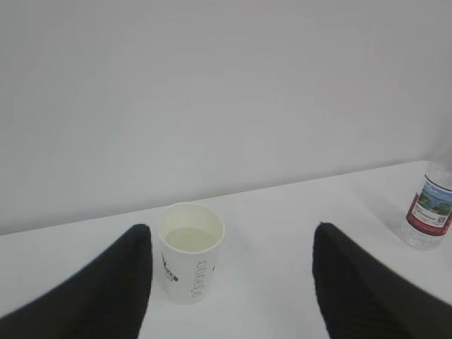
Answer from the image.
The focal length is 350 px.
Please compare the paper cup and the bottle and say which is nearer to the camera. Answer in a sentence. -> Measured from the camera, the closer of the paper cup and the bottle is the paper cup.
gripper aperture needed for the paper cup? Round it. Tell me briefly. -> The paper cup measures 0.07 m across.
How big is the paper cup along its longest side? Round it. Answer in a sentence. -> The span of the paper cup along its longest direction is 0.13 m.
